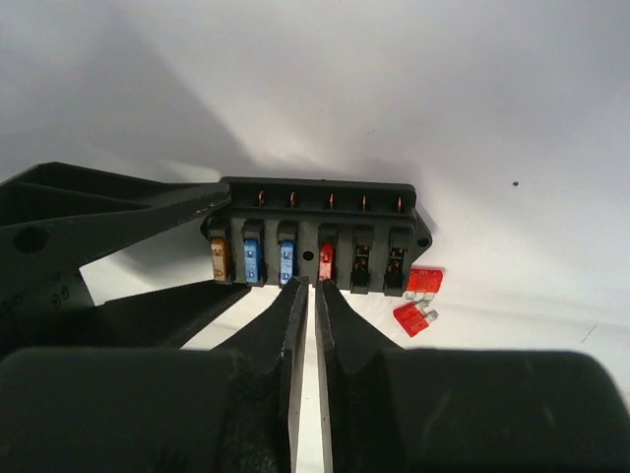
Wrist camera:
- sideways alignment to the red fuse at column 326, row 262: Right: 0.4 in.
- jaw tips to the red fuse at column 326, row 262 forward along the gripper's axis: 0.8 in.
